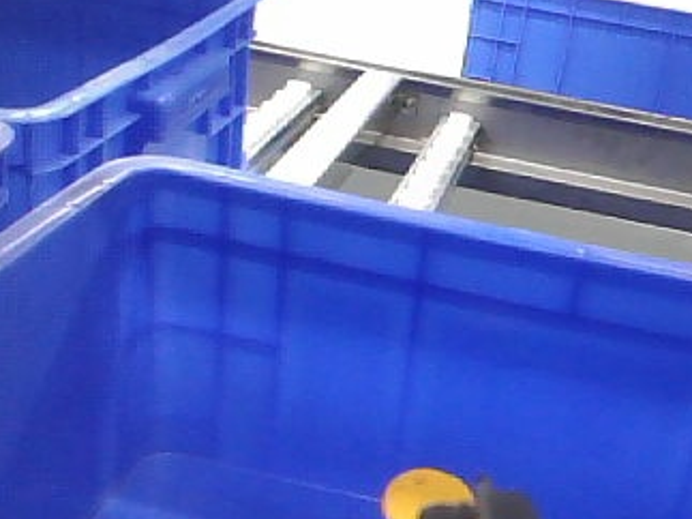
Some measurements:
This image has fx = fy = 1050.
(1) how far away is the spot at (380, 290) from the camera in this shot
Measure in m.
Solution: 0.475 m
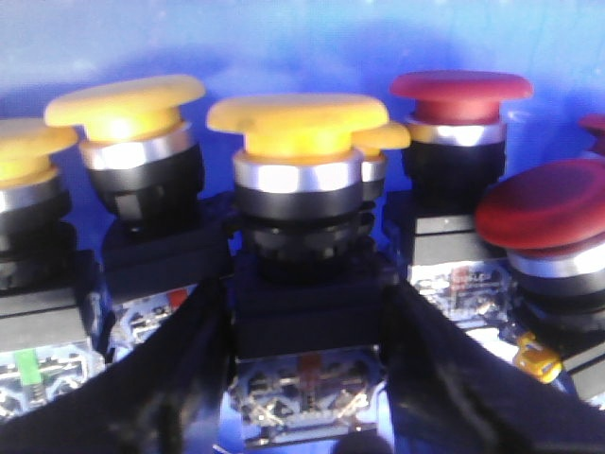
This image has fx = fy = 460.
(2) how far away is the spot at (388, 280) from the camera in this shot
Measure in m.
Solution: 0.109 m
